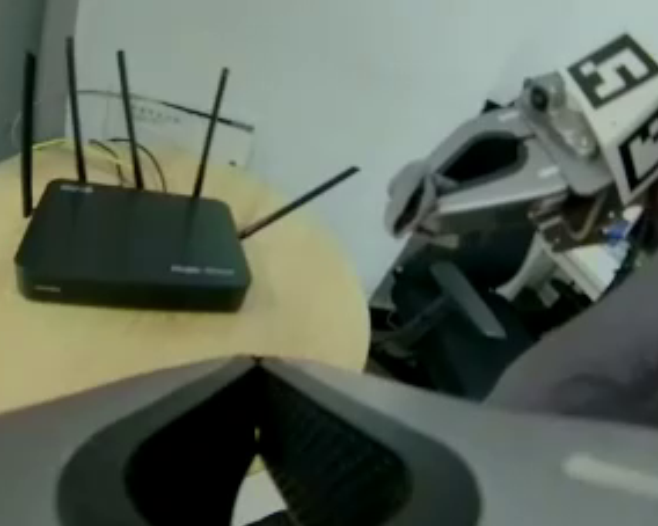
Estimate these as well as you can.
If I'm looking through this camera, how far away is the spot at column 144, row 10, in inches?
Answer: 18.5 inches
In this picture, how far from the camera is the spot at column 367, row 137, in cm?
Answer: 74.3 centimetres
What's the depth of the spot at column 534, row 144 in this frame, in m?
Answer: 0.233 metres
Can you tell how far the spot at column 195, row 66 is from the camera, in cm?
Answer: 56.0 centimetres
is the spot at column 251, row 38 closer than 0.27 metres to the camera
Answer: No
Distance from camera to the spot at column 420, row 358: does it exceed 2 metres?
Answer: No
